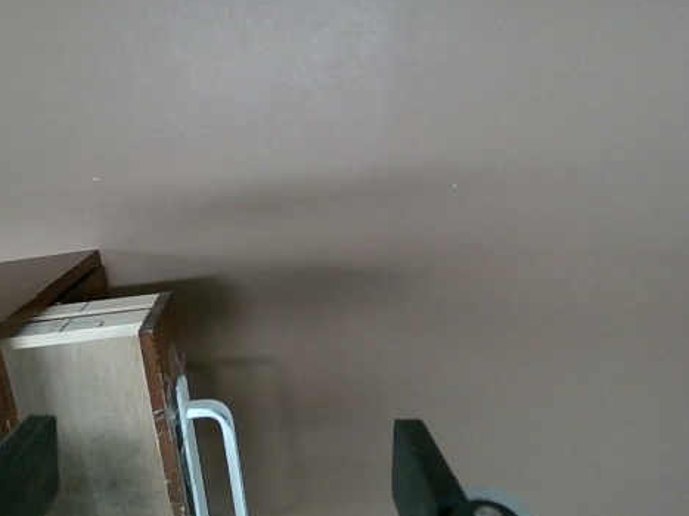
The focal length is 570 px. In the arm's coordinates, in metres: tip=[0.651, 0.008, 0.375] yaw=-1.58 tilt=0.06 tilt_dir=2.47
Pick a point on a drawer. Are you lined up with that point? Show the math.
Drawer: at (89, 420)
Spot straight below the gripper: (263, 186)
Error right in the image ≈ -0.112 m
Error up in the image ≈ -0.128 m
Image right, in the arm's axes = (cos(yaw), sin(yaw)) = (cos(-1.58), sin(-1.58)) = (-0.009, -1.000)
Image up, in the arm's axes = (-sin(yaw), cos(yaw)) = (1.000, -0.009)
Move = error right × image right + error up × image up = -0.112 × (-0.009, -1.000) + (-0.128) × (1.000, -0.009) = (-0.127, 0.113) m
Target = tip + move = (0.651, 0.008) + (-0.127, 0.113) = (0.524, 0.121) m
Distance to move = √((-0.127)² + 0.113²) = 0.170 m
Lined up (within 0.02 m)? 0.170 ≥ 0.02, so no
